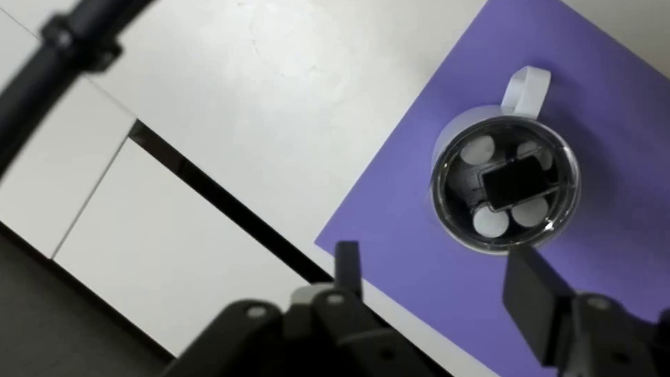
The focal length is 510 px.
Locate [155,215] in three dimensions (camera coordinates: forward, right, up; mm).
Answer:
(467, -162, -25)

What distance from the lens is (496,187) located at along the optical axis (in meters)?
0.31

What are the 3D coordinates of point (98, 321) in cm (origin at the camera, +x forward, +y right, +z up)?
(50.4, -23.3, -13.2)

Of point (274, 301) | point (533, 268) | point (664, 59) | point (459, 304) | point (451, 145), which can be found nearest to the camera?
point (533, 268)

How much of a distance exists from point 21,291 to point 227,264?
7.84 inches

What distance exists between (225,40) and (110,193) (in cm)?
17.7

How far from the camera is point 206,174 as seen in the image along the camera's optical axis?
453 millimetres

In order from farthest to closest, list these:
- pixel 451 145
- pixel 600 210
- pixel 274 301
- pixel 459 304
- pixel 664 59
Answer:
pixel 274 301 > pixel 459 304 > pixel 600 210 > pixel 664 59 > pixel 451 145

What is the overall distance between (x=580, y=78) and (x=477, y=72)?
0.239 feet

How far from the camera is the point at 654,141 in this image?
1.228 ft

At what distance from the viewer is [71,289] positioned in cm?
50.8

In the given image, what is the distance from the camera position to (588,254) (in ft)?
1.32

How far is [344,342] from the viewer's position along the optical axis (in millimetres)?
101

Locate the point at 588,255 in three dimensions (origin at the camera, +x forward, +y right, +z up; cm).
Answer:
(40.1, 20.1, -5.3)

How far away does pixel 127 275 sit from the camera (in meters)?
0.49

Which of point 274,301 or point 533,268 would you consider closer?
point 533,268

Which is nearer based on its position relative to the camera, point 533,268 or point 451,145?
point 533,268

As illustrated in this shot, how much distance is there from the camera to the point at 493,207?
1.033 ft

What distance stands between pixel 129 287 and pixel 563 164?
1.299 ft

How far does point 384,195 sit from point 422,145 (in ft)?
0.17

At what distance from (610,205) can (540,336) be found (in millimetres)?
297

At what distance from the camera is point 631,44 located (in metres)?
0.36

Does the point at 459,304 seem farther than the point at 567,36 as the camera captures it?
Yes
